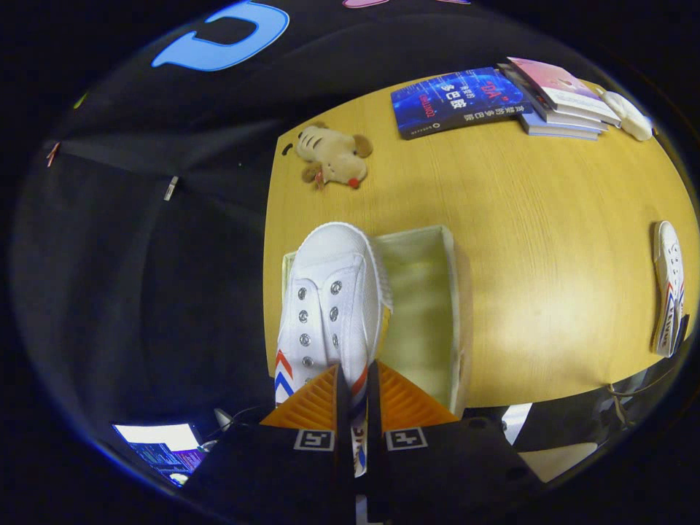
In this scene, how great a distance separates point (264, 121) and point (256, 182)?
0.320 m

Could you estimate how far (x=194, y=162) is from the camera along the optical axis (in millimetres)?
684

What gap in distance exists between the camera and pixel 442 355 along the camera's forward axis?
0.307 metres

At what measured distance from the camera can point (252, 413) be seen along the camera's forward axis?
68.4cm

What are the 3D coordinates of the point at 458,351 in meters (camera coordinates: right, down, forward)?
(0.083, 0.079, 0.159)

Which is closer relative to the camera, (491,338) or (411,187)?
(491,338)

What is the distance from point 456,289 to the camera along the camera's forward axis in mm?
168

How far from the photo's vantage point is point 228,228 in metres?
0.844

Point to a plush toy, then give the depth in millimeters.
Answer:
[333, 154], 414 millimeters

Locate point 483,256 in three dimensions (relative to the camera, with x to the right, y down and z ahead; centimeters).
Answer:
(19.0, -1.2, 30.5)

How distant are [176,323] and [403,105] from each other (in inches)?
37.47

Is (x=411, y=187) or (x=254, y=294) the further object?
(x=254, y=294)

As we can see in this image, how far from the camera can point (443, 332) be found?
1.028ft

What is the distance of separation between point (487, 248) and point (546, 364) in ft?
0.714

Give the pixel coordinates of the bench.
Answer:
(542, 219)

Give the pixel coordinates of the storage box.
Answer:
(453, 306)

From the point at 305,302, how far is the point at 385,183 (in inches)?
13.08

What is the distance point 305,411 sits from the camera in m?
0.087

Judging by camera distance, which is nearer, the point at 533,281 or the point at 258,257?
the point at 533,281

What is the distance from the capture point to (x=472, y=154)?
1.084 feet
